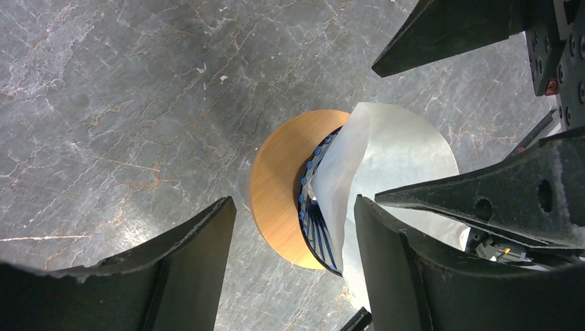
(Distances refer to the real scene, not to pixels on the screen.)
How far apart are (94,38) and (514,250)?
24.27 inches

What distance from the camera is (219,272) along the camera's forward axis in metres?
0.120

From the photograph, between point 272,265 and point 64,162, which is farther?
point 272,265

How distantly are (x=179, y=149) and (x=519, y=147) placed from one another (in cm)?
57.0

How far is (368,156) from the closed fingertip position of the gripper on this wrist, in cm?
4.4

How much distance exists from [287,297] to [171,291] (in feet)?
1.066

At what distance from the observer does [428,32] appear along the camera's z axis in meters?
0.155

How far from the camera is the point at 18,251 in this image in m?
0.270

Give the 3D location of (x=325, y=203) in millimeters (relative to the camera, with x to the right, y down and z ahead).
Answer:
(14, 19, 151)

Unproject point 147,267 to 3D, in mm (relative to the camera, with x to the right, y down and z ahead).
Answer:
(-33, 22, 65)

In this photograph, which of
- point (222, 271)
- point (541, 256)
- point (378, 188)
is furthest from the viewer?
point (541, 256)

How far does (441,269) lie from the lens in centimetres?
6.3

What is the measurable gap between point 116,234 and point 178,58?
19.3 cm

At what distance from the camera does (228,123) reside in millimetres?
337

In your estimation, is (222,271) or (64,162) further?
(64,162)

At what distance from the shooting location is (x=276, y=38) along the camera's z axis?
0.355 m

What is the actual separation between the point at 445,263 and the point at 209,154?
0.294 m

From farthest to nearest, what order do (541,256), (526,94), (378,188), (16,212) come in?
(526,94) > (541,256) > (16,212) > (378,188)

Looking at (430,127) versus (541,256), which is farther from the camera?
(541,256)

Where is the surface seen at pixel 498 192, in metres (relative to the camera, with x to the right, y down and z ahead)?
(0.063, 0.008, 0.093)

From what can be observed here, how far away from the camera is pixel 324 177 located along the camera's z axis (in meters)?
0.153

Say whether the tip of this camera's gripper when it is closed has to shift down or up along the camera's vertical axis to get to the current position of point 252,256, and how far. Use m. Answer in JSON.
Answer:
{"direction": "down", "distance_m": 0.089}

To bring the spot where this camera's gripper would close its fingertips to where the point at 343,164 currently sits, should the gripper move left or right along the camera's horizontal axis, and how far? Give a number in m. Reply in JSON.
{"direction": "right", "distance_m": 0.025}

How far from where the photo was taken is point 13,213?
26.7cm

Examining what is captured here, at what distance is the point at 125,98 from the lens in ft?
0.976

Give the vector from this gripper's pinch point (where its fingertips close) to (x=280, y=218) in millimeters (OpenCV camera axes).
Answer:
(-10, 18, 60)

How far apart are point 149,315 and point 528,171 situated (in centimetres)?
9.8
